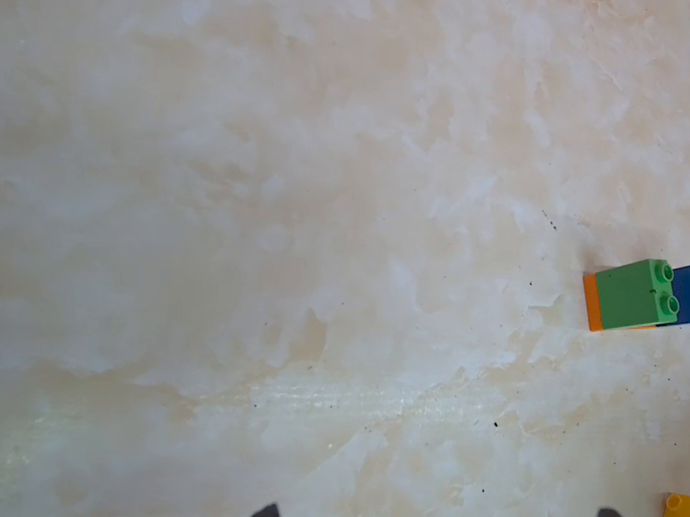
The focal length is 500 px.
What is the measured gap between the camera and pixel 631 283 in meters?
0.25

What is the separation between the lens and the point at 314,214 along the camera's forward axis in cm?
23.7

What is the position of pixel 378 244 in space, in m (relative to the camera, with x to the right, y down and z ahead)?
(0.018, -0.007, 0.245)

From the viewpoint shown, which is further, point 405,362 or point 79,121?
point 405,362

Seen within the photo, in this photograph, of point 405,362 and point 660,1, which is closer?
point 405,362

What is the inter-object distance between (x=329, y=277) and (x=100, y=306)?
8.6 cm

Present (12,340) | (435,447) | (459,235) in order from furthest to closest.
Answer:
1. (459,235)
2. (435,447)
3. (12,340)

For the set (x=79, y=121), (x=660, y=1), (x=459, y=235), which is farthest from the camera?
(x=660, y=1)

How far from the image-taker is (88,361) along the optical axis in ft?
0.65

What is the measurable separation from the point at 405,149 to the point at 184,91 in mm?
104

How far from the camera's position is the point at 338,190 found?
243 millimetres

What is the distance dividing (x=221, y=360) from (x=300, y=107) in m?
0.11

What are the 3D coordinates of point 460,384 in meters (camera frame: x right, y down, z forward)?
(0.058, 0.058, 0.244)

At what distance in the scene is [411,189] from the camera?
25.7cm

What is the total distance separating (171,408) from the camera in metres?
0.20

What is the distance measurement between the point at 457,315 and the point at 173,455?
13.5 centimetres

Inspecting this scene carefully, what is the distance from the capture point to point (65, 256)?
20.2cm

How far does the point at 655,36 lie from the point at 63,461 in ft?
1.48

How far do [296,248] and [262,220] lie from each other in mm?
19

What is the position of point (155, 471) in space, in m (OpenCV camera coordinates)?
(-0.065, 0.071, 0.197)

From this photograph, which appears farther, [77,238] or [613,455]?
[613,455]

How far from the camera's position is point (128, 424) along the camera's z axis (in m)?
0.20

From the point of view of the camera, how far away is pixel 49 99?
0.21 metres
